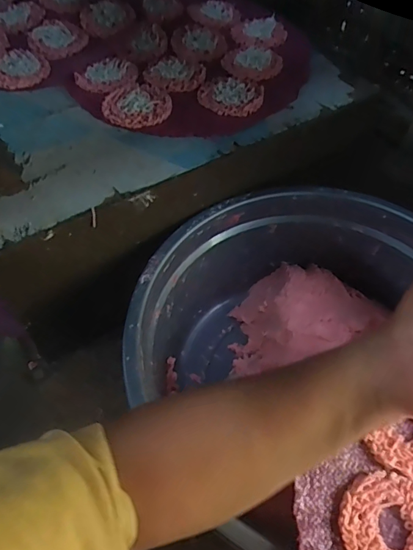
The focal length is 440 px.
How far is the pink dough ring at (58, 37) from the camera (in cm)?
60.3
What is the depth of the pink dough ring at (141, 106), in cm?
53.3
